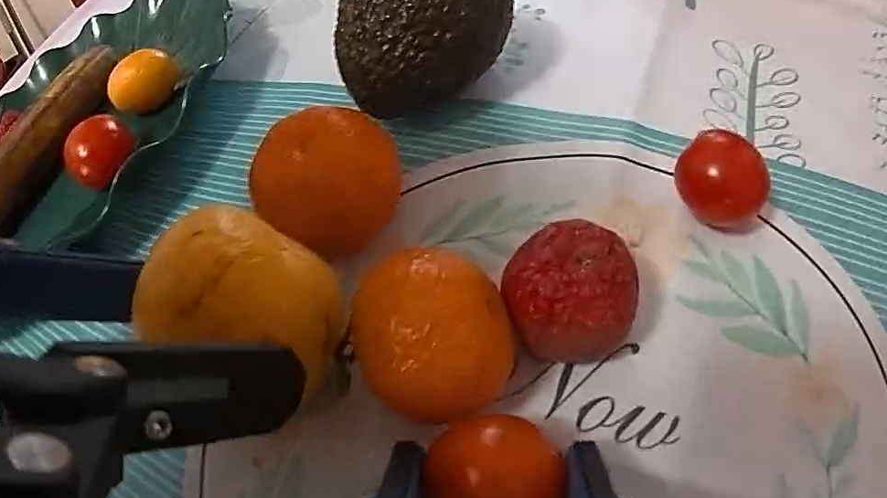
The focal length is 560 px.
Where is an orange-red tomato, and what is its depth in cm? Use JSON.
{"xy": [494, 476], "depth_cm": 10.4}
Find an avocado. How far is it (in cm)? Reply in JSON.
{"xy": [423, 18], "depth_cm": 15.6}
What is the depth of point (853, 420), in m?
0.123
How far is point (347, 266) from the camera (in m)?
0.166
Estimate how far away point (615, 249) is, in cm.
12.7
